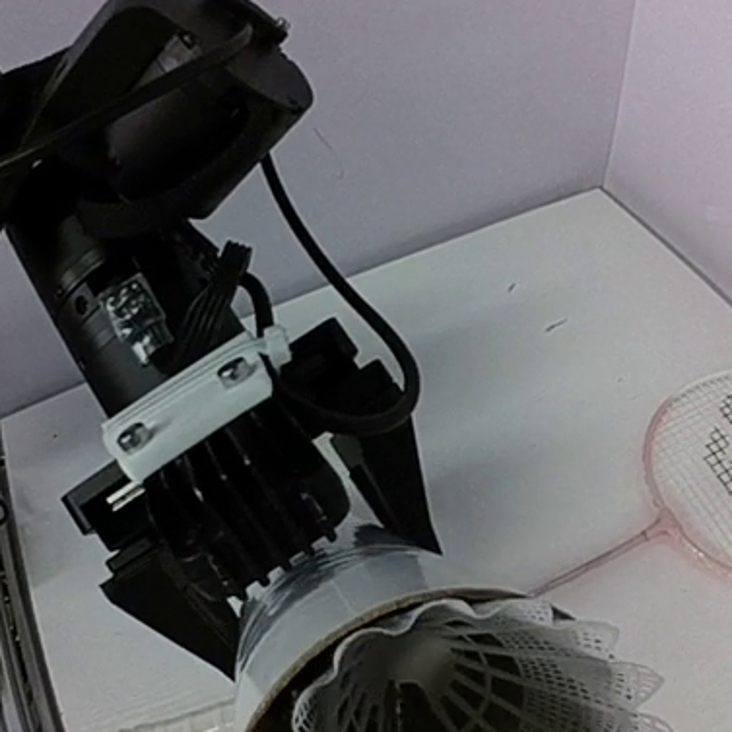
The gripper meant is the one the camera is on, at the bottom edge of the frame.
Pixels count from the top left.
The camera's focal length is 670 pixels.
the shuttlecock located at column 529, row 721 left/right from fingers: Right 3.0 centimetres.
